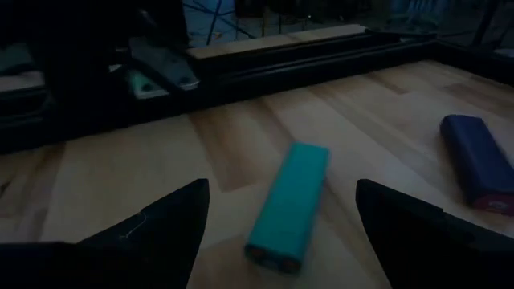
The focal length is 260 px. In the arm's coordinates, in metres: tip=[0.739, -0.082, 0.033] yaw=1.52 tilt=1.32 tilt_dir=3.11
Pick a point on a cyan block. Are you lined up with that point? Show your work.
Cyan block: at (289, 205)
Where the gripper would land if lowered vertically: (285, 217)
Error right in the picture ≈ 0.003 m
Error up in the picture ≈ 0.007 m
Picture right, in the arm's axes = (cos(yaw), sin(yaw)) = (cos(1.52), sin(1.52)) = (0.051, 0.999)
Picture up, in the arm's axes = (-sin(yaw), cos(yaw)) = (-0.999, 0.051)
Move = error right · picture right + error up · picture up = 0.003 · (0.051, 0.999) + 0.007 · (-0.999, 0.051) = (-0.007, 0.003) m
Target = tip + move = (0.739, -0.082) + (-0.007, 0.003) = (0.732, -0.079) m
Length of the move = √((-0.007)² + 0.003²) = 0.008 m
Lined up (within 0.02 m)? 0.008 < 0.02, so yes
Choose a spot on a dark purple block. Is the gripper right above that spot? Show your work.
Dark purple block: at (475, 161)
Where the gripper would land if lowered vertically: (285, 217)
Error right in the picture ≈ 0.109 m
Error up in the picture ≈ 0.036 m
Picture right, in the arm's axes = (cos(yaw), sin(yaw)) = (cos(1.52), sin(1.52)) = (0.051, 0.999)
Picture up, in the arm's axes = (-sin(yaw), cos(yaw)) = (-0.999, 0.051)
Move = error right · picture right + error up · picture up = 0.109 · (0.051, 0.999) + 0.036 · (-0.999, 0.051) = (-0.030, 0.111) m
Target = tip + move = (0.739, -0.082) + (-0.030, 0.111) = (0.709, 0.029) m
Length of the move = √((-0.030)² + 0.111²) = 0.115 m
Lined up (within 0.02 m)? 0.115 ≥ 0.02, so no
